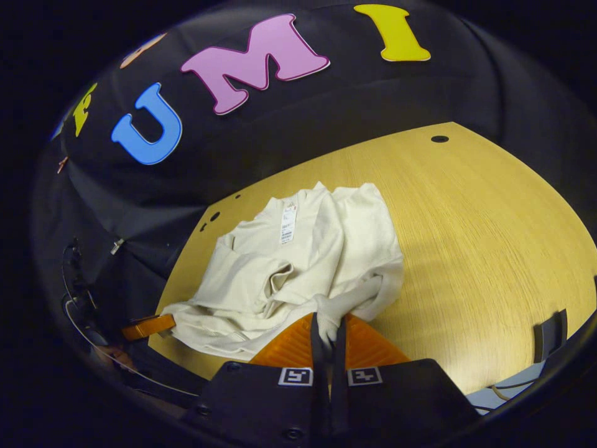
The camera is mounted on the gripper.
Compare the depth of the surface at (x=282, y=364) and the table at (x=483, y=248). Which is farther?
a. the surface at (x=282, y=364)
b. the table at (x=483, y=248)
b. the table at (x=483, y=248)
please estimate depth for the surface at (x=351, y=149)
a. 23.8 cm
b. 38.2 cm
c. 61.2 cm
c. 61.2 cm
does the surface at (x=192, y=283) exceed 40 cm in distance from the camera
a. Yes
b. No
a. Yes
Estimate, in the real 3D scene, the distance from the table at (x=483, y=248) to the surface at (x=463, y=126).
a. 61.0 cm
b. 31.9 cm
a. 61.0 cm
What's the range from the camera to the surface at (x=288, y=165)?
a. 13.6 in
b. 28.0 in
b. 28.0 in
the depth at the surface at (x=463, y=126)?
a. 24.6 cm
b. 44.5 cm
b. 44.5 cm
